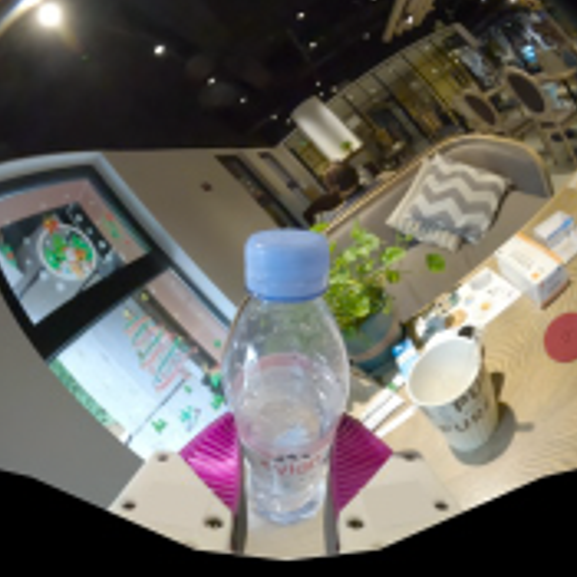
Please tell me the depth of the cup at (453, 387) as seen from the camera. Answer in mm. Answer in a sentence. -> The cup at (453, 387) sits about 273 mm away.
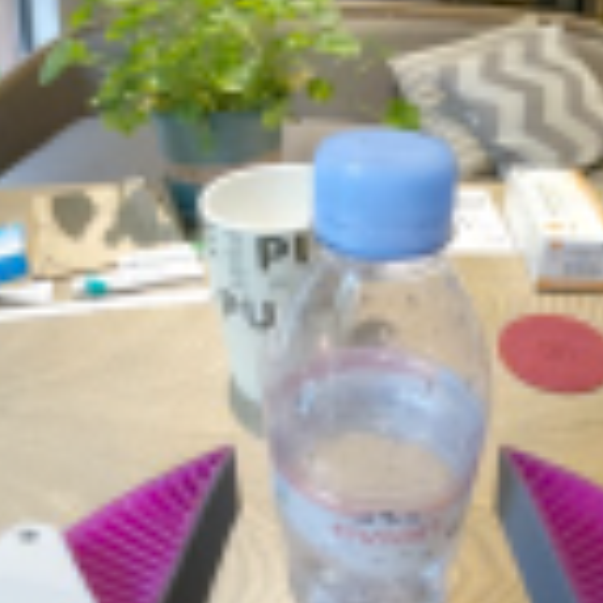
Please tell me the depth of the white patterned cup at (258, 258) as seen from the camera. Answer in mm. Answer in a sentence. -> The white patterned cup at (258, 258) sits about 291 mm away.
